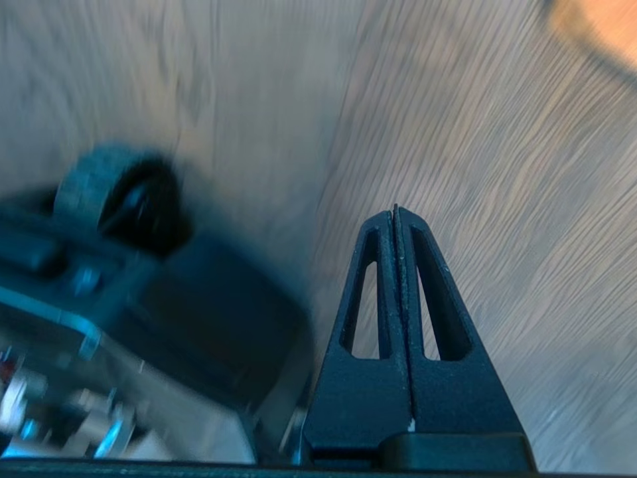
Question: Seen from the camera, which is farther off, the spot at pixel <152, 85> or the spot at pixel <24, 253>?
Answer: The spot at pixel <152, 85> is deeper.

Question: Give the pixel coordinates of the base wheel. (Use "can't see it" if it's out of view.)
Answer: <119, 200>

